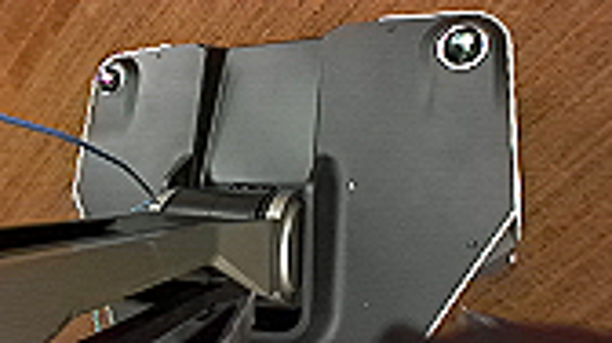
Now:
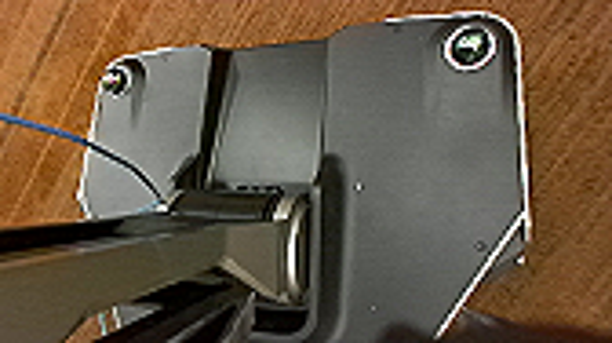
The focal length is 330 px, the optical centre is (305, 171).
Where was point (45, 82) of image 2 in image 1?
out of view
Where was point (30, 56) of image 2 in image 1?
out of view
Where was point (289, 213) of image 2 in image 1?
moved
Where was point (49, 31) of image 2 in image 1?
out of view
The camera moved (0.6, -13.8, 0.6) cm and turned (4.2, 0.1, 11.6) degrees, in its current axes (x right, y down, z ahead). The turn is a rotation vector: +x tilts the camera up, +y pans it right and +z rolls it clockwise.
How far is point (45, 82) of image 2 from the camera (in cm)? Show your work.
In image 1: out of view, so can't triangulate
Depth ≈ 99.3 cm
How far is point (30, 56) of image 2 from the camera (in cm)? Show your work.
In image 1: out of view, so can't triangulate
Depth ≈ 102.1 cm
